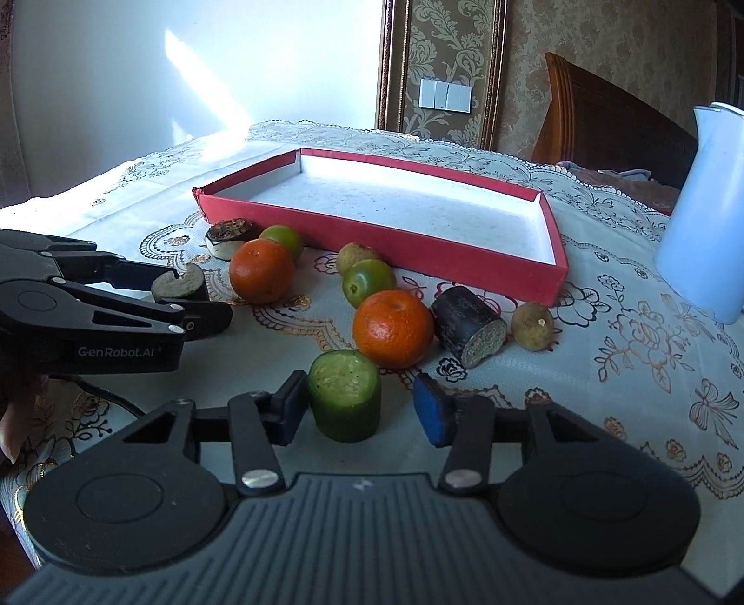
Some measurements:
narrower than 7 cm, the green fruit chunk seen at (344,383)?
Yes
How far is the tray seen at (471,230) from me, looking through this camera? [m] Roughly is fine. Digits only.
0.32
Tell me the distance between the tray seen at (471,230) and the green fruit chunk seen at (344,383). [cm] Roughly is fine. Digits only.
23
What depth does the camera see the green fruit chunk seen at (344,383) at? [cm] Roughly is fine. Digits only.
14
